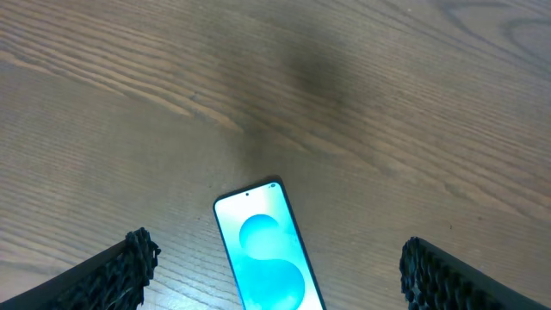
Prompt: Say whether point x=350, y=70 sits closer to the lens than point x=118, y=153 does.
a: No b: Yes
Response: a

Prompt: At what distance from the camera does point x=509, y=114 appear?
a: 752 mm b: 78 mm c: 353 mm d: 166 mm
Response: c

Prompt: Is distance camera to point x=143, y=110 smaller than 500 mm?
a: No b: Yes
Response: b

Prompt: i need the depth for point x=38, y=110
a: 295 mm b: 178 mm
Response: a

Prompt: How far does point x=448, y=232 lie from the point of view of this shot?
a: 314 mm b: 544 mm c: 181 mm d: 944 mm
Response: a

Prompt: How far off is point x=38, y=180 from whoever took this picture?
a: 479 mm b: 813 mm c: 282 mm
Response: c

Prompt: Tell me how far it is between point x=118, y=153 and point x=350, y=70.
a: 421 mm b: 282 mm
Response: b

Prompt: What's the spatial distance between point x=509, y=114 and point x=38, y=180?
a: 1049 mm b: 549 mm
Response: b

